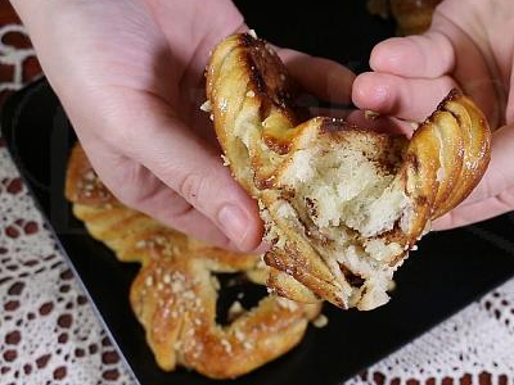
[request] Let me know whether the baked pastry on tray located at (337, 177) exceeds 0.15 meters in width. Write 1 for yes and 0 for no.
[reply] 0
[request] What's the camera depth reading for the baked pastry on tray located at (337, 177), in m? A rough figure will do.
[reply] Close to 0.46 meters.
